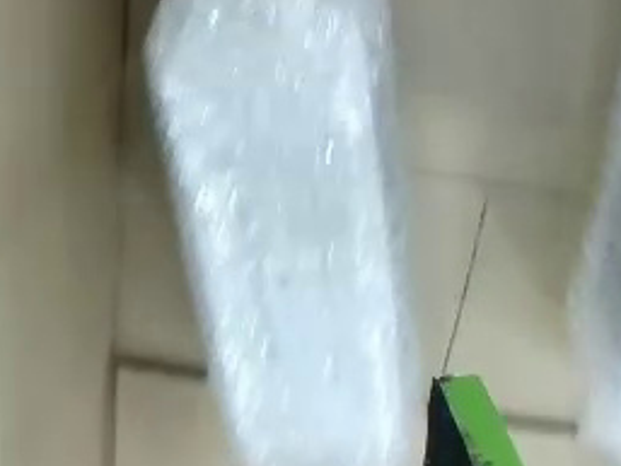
Query: The point at <211, 418> — depth (centimetres)?
Result: 33.6
Query: Estimate how far from the lens the point at <607, 385> is. I need it in centimetres.
Result: 23.2
Query: How far back from the point at <469, 433> is the point at <530, 51> along the optical axis (centimetres)?
Result: 13.4
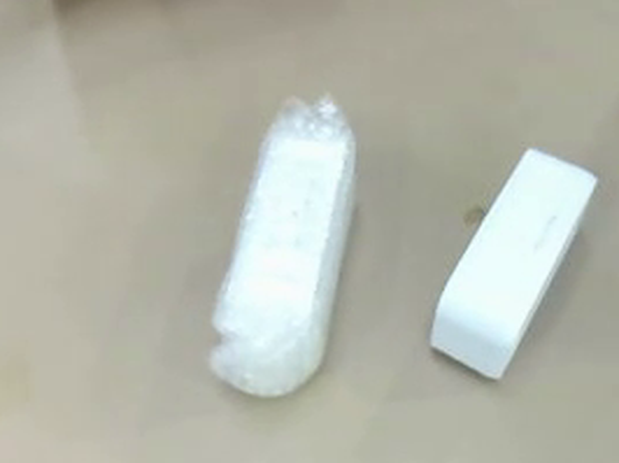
Query: The point at <210, 429> — depth (centimetres)?
Result: 48.9
Query: Estimate how far from the lens the point at <112, 459> is. I need it in centimetres.
Result: 48.2
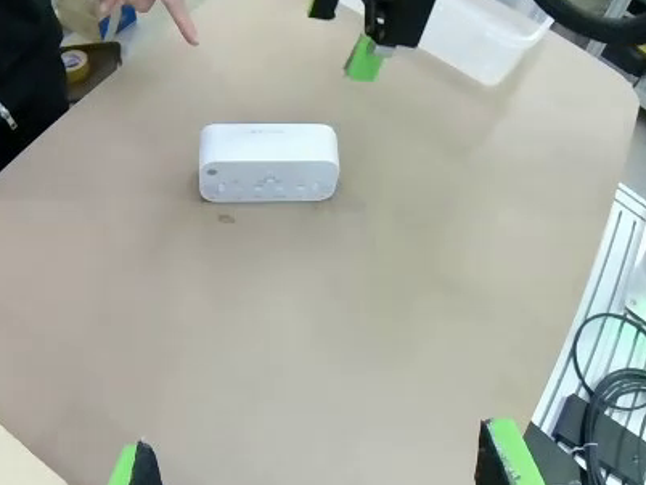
Query: The point at <57, 349> — depth (centimetres)?
Result: 48.3
Query: Estimate how far from the lens the table near <418, 275> is. I need it in centimetres.
Result: 57.8
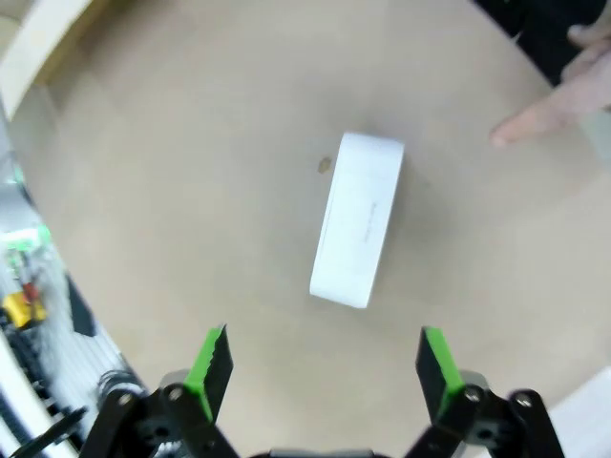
Query: The clock near <357, 221> — depth (centimetres)?
Result: 25.1
Query: Estimate how far from the lens the point at <389, 153> is. I need it in centimetres.
Result: 24.3
